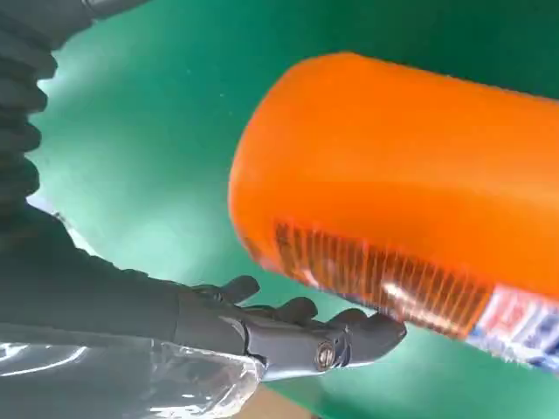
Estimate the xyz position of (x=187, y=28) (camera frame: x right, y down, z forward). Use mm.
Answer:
(-44, -87, 182)

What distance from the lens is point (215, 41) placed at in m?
0.179

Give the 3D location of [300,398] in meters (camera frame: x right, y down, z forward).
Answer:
(0.038, 0.346, 0.685)

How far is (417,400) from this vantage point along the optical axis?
1.254 ft

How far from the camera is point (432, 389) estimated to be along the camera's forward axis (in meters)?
0.342

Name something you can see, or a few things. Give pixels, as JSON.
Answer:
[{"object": "bottle", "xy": [468, 201]}]

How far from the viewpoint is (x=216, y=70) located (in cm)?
19.2

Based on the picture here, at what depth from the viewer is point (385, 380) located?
0.387 meters

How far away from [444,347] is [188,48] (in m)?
0.261

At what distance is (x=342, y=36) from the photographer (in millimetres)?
147

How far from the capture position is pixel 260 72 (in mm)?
179

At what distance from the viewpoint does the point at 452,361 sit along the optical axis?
0.280m
